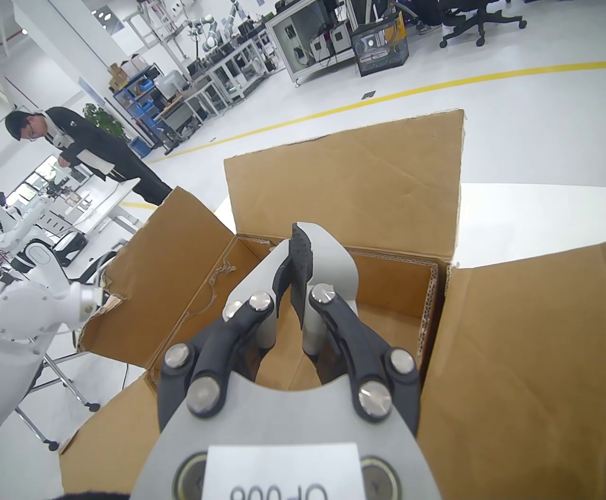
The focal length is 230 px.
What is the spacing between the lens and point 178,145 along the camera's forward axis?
4.80m

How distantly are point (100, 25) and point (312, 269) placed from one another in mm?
6735

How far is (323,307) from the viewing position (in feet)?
0.28

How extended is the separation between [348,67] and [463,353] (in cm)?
346.0

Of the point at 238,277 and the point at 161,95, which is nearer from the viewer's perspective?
the point at 238,277

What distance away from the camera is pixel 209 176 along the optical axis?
9.234 ft

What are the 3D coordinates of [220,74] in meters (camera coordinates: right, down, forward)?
(-1.400, -3.194, 4.189)

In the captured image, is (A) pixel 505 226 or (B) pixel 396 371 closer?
(B) pixel 396 371

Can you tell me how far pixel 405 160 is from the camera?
190 millimetres

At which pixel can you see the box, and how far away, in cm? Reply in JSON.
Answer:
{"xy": [341, 212], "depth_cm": 24.3}

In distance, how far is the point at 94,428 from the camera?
241mm

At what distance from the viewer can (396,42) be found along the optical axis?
202.6 centimetres

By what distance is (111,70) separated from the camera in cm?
420.7

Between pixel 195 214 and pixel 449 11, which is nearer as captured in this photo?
pixel 195 214

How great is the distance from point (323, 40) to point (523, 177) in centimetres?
281.0

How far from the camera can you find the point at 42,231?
127.66 inches

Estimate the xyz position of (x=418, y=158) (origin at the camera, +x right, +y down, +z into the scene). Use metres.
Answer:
(0.103, -0.069, 0.183)

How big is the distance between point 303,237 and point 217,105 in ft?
18.01
